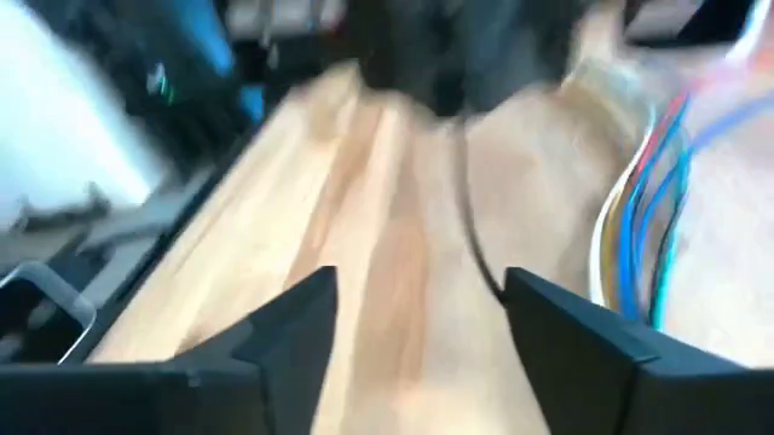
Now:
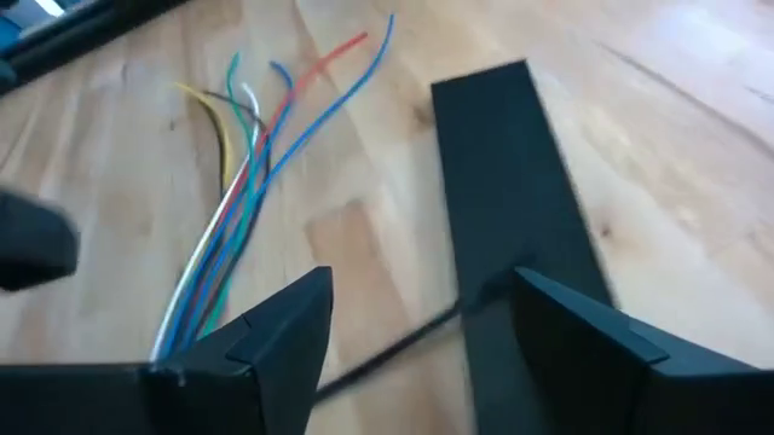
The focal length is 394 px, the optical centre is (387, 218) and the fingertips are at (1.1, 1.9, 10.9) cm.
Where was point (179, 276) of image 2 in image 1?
[594, 205]
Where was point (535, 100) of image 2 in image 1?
out of view
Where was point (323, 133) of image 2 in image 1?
[742, 132]
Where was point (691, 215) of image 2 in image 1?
out of view
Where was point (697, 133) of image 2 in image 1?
out of view
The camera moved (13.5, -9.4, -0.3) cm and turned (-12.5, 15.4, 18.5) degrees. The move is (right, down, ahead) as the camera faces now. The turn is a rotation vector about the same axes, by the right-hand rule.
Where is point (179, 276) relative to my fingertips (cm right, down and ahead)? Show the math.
Same point in image 1: (594, 205)
Lens distortion: small
Without the rotation = (594, 205) rotated by (12.5, -15.4, -18.5) degrees = (453, 77)
Shift in x = 453 - 179 = 274 px
Pixels from centre = 453 - 387 = 66 px
Depth = (focal length * move right - pixels from centre * move ahead) / shift = (394 * 13.5 - 66 * (-0.3)) / 274 = (5319 - (-19.8)) / 274 = 5338.8 / 274 = 19.5 cm
Right of the camera = (x - centre x) * depth / focal length = (179 - 387) * 19.5 / 394 = -10.3 cm
Down from the camera = (y - centre y) * depth / focal length = (276 - 218) * 19.5 / 394 = 2.9 cm
Offset = (right, down, depth) - fingertips = (-10.3, 2.9, 19.5) - (1.1, 1.9, 10.9) = (-11.4, 1.0, 8.6) cm
Would closing now pinch that exact spot? no
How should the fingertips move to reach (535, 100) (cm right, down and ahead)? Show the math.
Same point in image 1: out of view, so can't triangulate
Depth by eye ~ 19.1 cm
Right of the camera = (x - centre x) * depth / focal length = (535 - 387) * 19.1 / 394 = 7.2 cm
Down from the camera = (y - centre y) * depth / focal length = (100 - 218) * 19.1 / 394 = -5.7 cm
Offset = (right, down, depth) - fingertips = (7.2, -5.7, 19.1) - (1.1, 1.9, 10.9) = (6.1, -7.6, 8.2) cm
Would closing now pinch that exact spot? no
